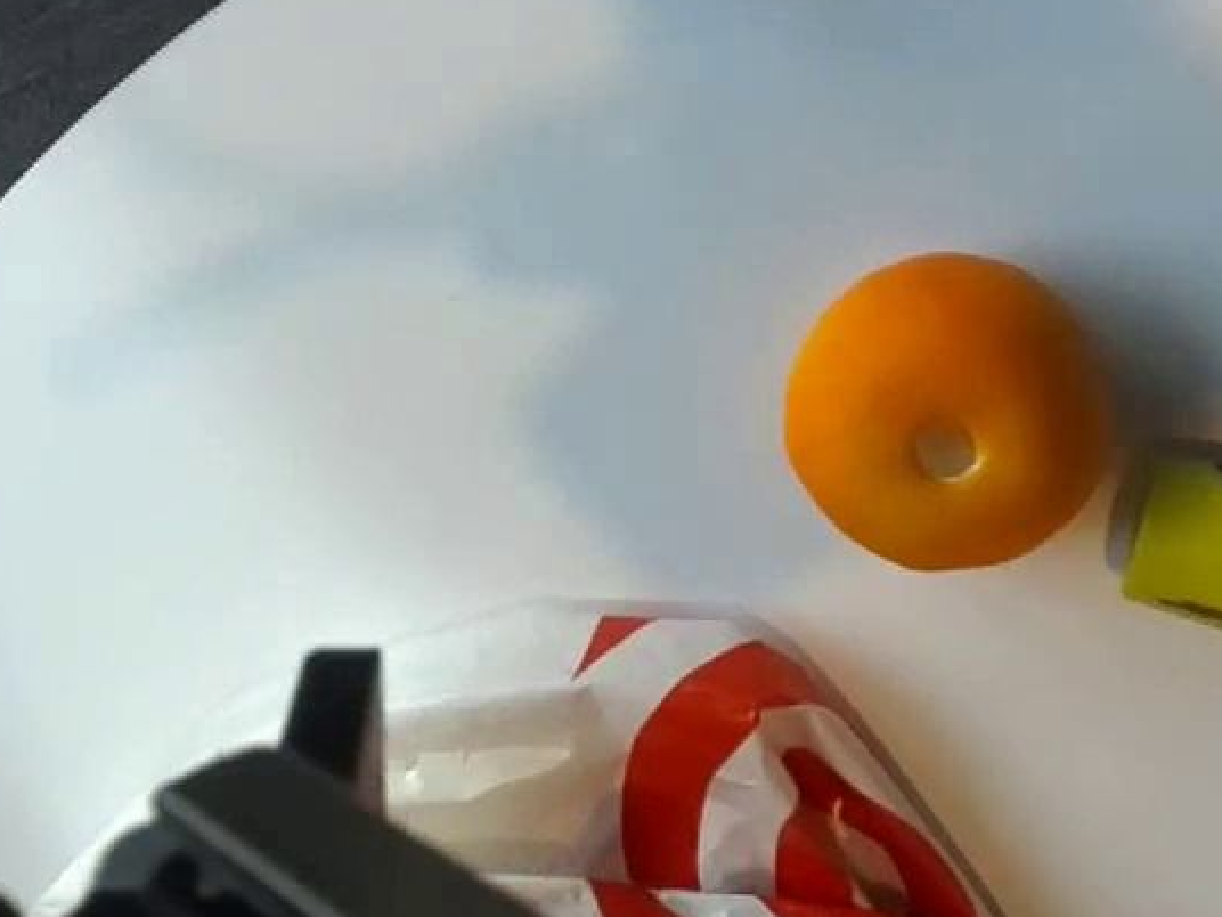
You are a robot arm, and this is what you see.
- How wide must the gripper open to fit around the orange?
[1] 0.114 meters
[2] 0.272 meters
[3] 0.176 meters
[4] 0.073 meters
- [4]
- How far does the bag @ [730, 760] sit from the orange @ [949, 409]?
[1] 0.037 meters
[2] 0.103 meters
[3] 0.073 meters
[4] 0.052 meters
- [2]
